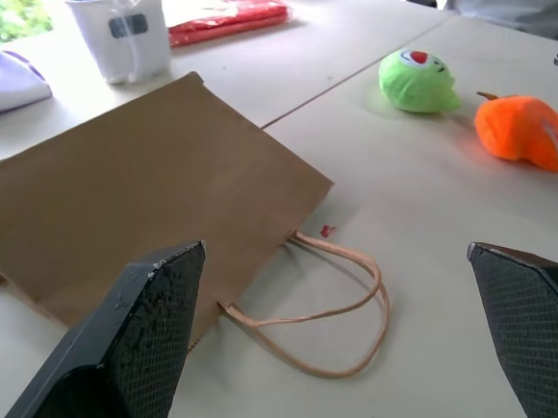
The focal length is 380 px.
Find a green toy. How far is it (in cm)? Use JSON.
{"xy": [418, 81], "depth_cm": 38.5}
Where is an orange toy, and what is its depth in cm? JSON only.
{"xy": [521, 132], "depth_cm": 33.8}
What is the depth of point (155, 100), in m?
0.278
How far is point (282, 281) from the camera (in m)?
0.259
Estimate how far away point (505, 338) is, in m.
0.085
